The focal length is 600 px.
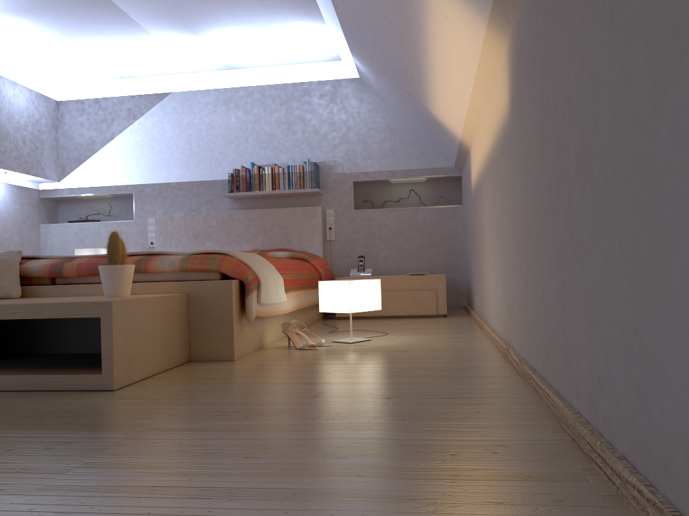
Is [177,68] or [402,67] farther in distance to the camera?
[177,68]

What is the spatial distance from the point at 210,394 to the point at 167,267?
3.34 feet

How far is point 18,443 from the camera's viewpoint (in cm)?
141

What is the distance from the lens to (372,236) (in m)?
5.60

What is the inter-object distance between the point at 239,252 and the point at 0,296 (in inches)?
42.0

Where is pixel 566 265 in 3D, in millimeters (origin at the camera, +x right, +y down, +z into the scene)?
(523, 17, 1408)

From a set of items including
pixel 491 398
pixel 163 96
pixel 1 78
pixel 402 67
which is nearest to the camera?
pixel 491 398

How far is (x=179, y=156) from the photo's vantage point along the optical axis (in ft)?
19.3

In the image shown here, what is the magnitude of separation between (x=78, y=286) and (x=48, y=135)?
3.84 meters

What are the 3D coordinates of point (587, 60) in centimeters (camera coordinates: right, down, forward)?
(47, -38, 116)

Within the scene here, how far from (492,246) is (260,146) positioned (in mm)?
3317

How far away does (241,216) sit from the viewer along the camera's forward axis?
567 centimetres

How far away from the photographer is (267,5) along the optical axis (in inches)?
175

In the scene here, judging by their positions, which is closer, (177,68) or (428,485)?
(428,485)

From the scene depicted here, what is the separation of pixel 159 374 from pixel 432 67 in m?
2.22

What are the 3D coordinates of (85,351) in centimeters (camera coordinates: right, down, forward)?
(-114, 41, 263)

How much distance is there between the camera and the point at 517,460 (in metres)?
1.17

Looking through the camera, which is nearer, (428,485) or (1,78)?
(428,485)

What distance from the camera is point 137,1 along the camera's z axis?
4310 millimetres

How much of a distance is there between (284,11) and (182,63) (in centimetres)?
150

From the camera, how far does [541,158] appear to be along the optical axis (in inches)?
65.3

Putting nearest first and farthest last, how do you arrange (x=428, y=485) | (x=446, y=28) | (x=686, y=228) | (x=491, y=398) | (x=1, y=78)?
(x=686, y=228)
(x=428, y=485)
(x=491, y=398)
(x=446, y=28)
(x=1, y=78)

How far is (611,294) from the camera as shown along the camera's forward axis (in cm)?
106
